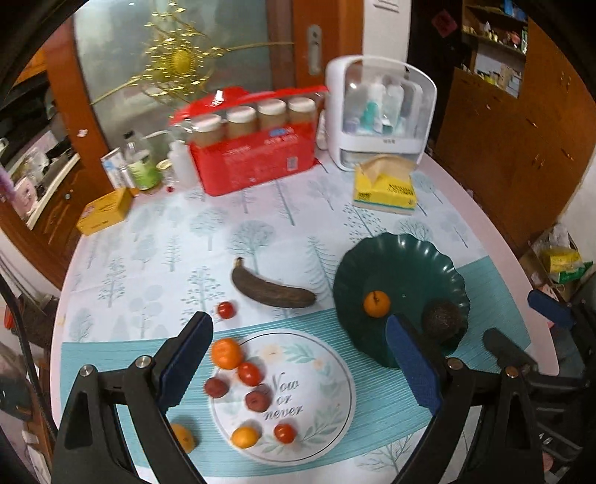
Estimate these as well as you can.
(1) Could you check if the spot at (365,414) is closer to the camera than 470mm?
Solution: yes
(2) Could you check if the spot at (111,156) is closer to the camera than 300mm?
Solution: no
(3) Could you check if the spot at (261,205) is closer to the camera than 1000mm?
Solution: yes
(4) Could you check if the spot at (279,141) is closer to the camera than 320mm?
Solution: no
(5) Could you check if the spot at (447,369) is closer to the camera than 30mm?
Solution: no
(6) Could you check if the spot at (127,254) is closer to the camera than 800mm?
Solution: yes
